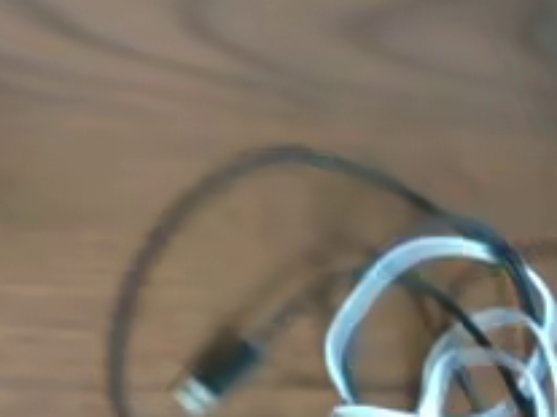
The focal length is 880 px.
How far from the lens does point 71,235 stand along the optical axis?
0.366 meters

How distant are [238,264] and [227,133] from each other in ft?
0.215

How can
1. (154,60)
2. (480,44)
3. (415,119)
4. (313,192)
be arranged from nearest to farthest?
(154,60)
(313,192)
(415,119)
(480,44)

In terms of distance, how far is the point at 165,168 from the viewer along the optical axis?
0.402 m

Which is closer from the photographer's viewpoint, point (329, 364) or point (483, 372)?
point (329, 364)

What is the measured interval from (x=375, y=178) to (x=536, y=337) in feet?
0.417

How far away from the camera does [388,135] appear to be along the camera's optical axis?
1.594ft

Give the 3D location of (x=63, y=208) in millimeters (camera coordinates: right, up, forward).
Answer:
(-93, 0, 368)

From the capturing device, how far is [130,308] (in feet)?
1.215

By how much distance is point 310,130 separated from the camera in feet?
1.498

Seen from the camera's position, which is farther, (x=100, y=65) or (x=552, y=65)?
(x=552, y=65)

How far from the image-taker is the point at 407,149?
1.608ft

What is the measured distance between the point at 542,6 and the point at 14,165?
37.6 cm

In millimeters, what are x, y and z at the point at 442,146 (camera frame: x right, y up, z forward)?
(89, 33, 505)

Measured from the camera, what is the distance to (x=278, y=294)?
1.363 ft

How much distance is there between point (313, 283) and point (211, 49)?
0.410 feet

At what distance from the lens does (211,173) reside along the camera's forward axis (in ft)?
1.361

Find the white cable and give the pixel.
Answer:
[445, 388]
